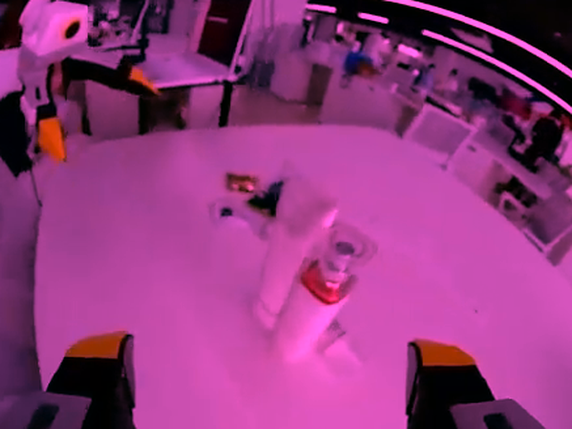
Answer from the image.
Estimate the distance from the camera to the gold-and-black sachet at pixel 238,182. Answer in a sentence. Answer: In this image, the depth of the gold-and-black sachet at pixel 238,182 is roughly 516mm.
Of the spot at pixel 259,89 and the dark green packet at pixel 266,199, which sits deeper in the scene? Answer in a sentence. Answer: Of the spot at pixel 259,89 and the dark green packet at pixel 266,199, the more remote from the camera is the spot at pixel 259,89.
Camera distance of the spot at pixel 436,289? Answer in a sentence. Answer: The camera sees the spot at pixel 436,289 at a depth of 413mm.
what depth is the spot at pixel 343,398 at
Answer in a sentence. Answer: The spot at pixel 343,398 appears at a camera distance of 248mm.
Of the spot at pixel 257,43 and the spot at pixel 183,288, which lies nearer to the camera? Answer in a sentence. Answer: Of the spot at pixel 257,43 and the spot at pixel 183,288, the camera is closer to the spot at pixel 183,288.
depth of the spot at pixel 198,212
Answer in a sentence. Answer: The range from the camera to the spot at pixel 198,212 is 429mm.
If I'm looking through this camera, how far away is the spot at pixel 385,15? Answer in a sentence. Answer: The z-distance from the camera to the spot at pixel 385,15 is 3486mm.
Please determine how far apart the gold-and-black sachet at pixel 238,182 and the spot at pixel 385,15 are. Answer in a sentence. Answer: The actual distance between the gold-and-black sachet at pixel 238,182 and the spot at pixel 385,15 is close to 4714mm.
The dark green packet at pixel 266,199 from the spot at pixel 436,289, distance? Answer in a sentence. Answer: The 3D distance between the dark green packet at pixel 266,199 and the spot at pixel 436,289 comes to 342mm.
